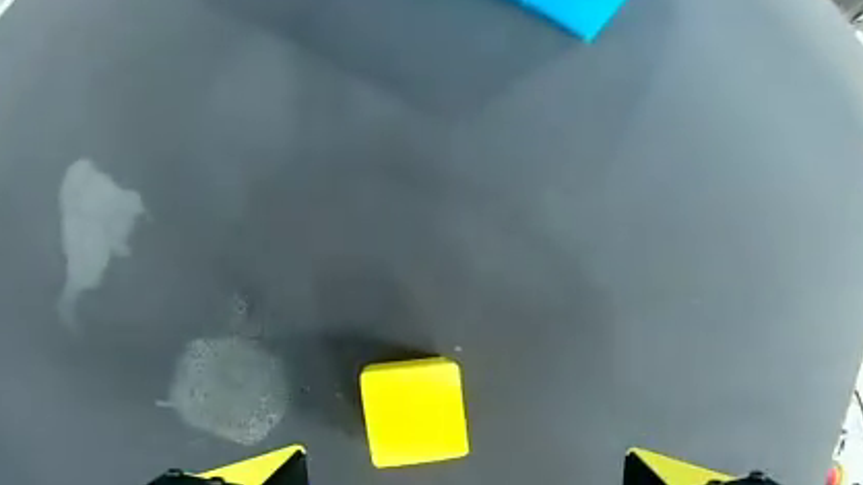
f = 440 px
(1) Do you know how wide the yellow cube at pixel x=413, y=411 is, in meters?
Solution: The yellow cube at pixel x=413, y=411 is approximately 0.029 m in width.
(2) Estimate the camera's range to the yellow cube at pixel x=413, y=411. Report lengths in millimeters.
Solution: The range from the camera to the yellow cube at pixel x=413, y=411 is 126 mm.
